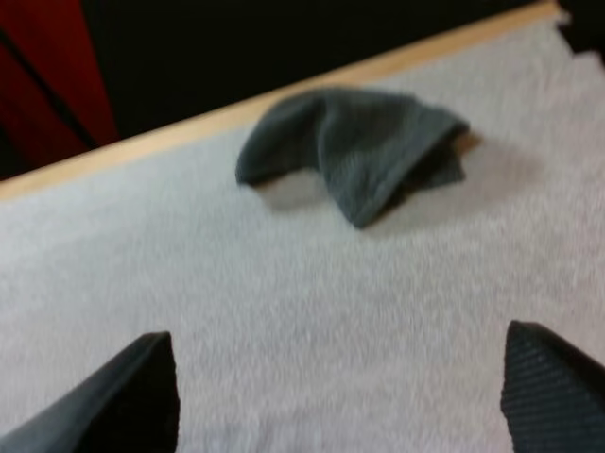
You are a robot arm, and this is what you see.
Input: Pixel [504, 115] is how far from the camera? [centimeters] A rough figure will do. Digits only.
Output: 52
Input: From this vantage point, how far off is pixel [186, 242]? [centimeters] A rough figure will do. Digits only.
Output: 60
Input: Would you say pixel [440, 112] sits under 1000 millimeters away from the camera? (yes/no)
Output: yes
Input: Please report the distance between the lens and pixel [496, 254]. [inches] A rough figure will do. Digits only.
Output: 17
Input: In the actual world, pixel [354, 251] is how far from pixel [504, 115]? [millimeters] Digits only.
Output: 187
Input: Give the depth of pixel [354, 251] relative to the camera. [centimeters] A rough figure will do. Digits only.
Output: 49
